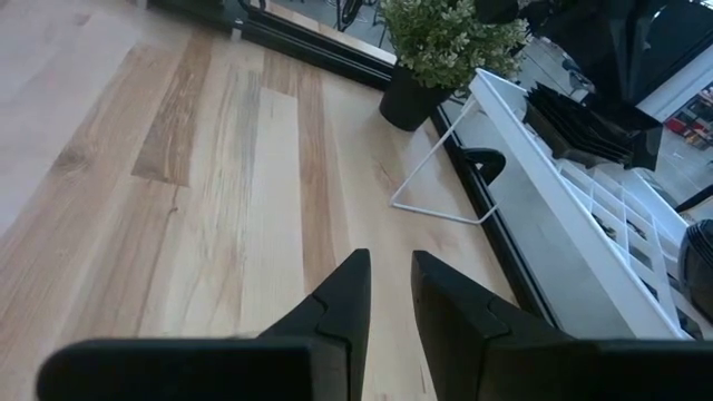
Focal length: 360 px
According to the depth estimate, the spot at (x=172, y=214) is 24.8 cm from the camera.
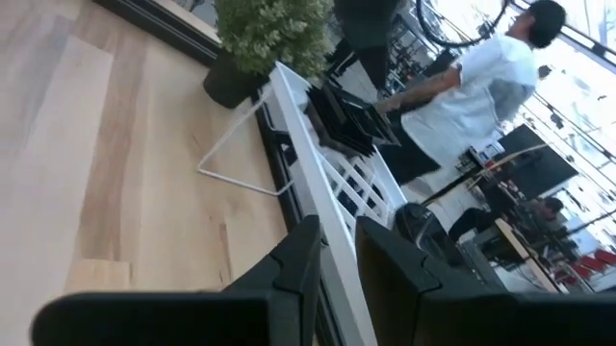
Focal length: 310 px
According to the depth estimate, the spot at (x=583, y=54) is 346.1 cm from the camera.
